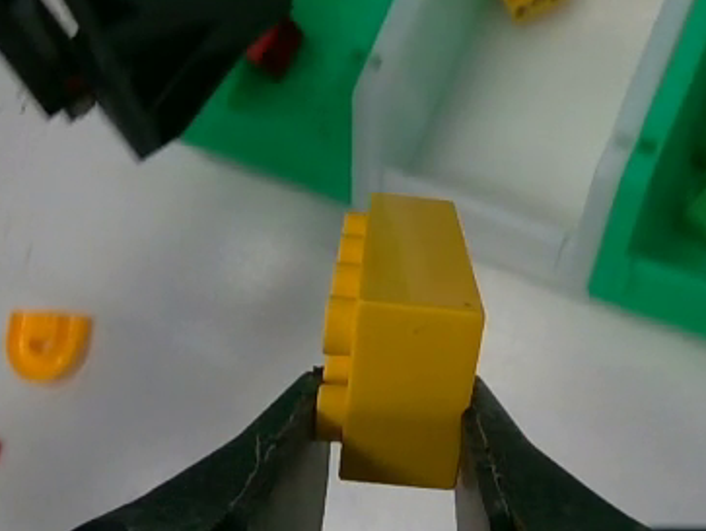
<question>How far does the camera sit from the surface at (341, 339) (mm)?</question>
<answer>Close to 125 mm.</answer>
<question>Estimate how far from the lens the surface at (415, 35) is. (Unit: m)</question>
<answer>Its depth is about 0.344 m.</answer>
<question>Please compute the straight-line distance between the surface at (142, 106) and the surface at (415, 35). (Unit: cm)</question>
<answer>I get 13.7 cm.</answer>
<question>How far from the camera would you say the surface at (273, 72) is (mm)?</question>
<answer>I'd estimate 429 mm.</answer>
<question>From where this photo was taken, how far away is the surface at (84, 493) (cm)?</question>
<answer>43.1 cm from the camera.</answer>
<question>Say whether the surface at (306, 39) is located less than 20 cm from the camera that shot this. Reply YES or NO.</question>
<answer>NO</answer>
